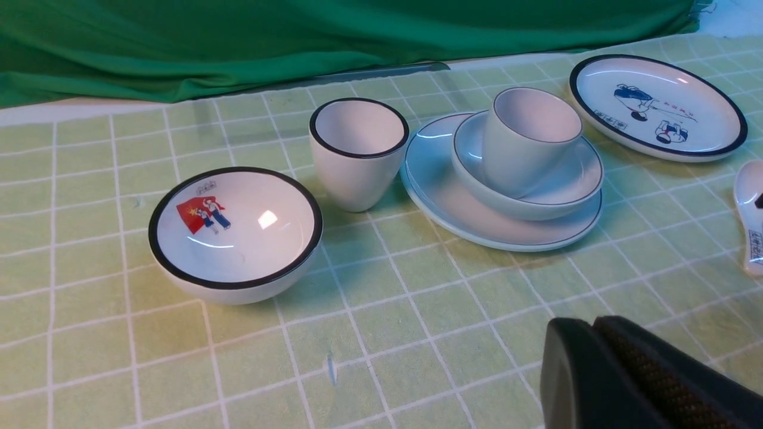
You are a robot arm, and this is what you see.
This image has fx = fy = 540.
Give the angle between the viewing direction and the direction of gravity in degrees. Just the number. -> 45
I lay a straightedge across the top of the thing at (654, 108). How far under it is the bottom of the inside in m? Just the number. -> 0.017
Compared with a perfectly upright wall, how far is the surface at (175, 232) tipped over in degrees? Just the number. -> 28
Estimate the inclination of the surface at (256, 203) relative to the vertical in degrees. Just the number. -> 27
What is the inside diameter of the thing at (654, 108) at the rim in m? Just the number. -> 0.176
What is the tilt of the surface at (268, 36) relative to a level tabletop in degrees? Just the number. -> 87
